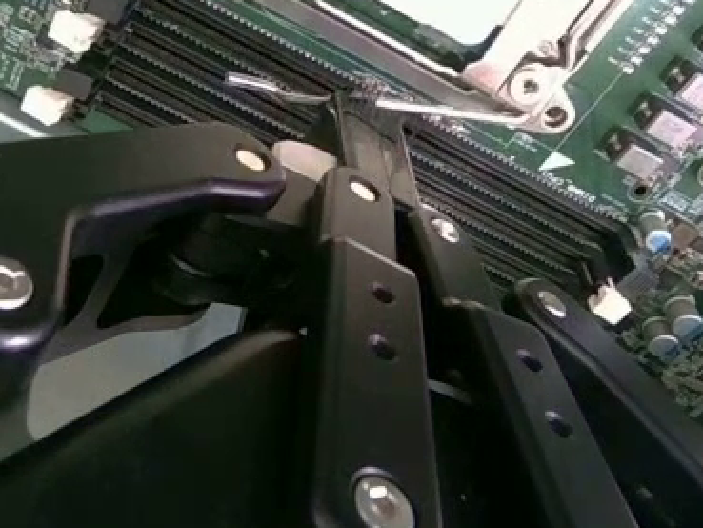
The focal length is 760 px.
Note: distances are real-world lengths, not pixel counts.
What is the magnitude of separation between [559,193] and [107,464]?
0.497ft

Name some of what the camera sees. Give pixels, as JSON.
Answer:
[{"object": "thin wire locking lever", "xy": [273, 88]}]

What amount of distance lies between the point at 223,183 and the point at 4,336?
0.044m

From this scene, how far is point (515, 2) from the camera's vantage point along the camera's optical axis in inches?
6.16

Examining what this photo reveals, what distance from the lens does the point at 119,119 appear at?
0.179 m

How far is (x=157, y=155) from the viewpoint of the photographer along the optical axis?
103 mm

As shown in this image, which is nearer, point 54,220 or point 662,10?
point 54,220

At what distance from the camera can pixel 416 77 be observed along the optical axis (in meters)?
0.172

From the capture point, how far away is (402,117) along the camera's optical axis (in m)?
0.176

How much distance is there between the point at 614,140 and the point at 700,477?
0.102 m

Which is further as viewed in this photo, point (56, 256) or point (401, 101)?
point (401, 101)

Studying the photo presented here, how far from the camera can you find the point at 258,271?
11.4cm

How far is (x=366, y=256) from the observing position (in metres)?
0.103

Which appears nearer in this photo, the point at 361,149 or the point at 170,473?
the point at 170,473

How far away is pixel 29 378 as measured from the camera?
0.243 feet

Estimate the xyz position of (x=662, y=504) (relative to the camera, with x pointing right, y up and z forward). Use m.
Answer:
(0.040, -0.030, 0.103)

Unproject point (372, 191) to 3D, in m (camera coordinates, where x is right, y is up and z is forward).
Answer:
(0.003, 0.012, 0.127)

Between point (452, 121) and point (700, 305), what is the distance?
0.093m
